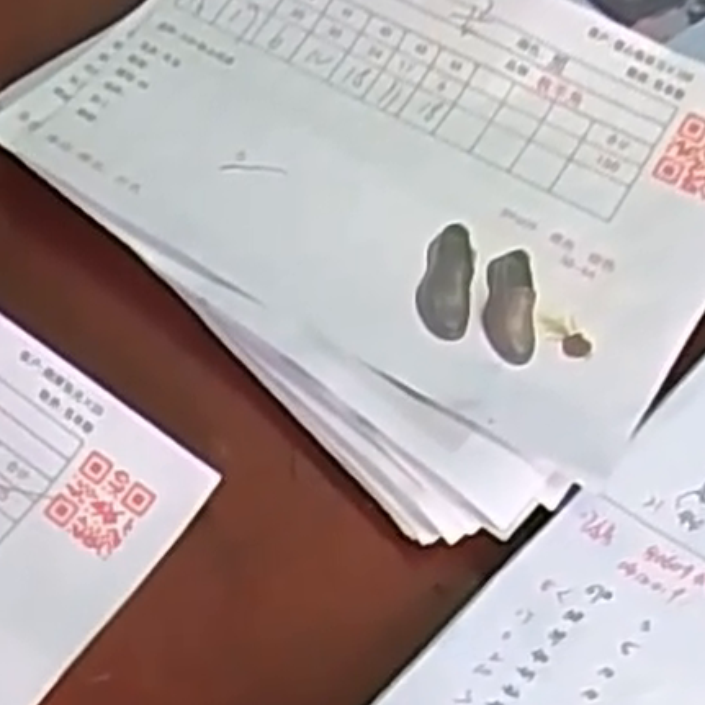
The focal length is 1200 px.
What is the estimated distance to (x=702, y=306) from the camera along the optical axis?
0.384m

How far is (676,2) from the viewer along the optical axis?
0.463m

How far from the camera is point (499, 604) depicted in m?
0.340

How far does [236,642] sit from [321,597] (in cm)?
2.8

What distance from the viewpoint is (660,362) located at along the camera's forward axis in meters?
0.376

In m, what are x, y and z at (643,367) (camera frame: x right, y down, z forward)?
(0.087, 0.005, 0.374)

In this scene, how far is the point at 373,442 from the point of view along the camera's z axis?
0.354 meters

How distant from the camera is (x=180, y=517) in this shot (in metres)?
0.343

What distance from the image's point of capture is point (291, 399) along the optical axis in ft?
1.191

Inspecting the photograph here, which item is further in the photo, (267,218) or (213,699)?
(267,218)

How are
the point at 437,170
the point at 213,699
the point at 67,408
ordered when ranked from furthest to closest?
the point at 437,170
the point at 67,408
the point at 213,699

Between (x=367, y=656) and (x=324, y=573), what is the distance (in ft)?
0.091

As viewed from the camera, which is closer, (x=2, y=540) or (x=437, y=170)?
(x=2, y=540)

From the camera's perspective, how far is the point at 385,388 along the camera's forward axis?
0.361m

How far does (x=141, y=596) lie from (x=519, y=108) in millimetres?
204

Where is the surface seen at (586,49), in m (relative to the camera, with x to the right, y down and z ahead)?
(0.076, -0.098, 0.417)

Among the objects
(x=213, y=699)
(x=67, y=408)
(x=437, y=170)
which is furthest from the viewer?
(x=437, y=170)

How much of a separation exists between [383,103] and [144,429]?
0.463 ft

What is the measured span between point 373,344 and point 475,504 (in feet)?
0.192

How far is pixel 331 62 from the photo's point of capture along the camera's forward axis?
421mm

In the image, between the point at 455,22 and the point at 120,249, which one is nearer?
the point at 120,249

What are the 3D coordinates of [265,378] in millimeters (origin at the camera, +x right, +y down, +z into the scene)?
(-26, 8, 364)

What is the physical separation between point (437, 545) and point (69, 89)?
193mm
